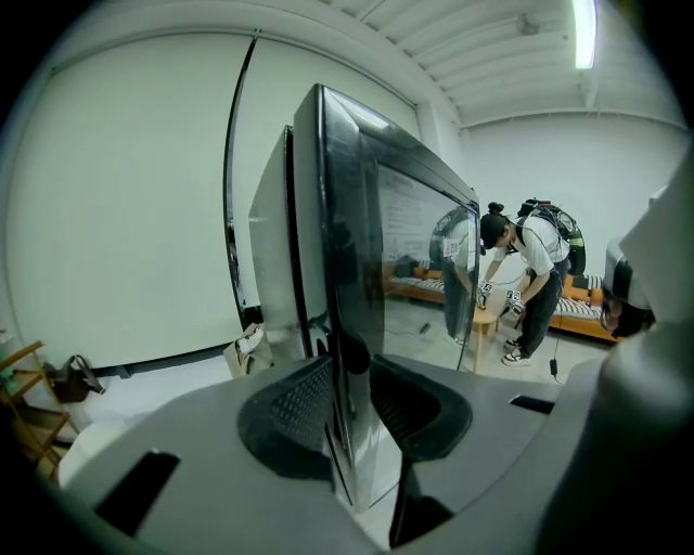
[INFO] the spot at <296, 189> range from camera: 10 cm
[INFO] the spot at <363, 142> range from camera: 9 cm
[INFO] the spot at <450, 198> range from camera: 15 cm
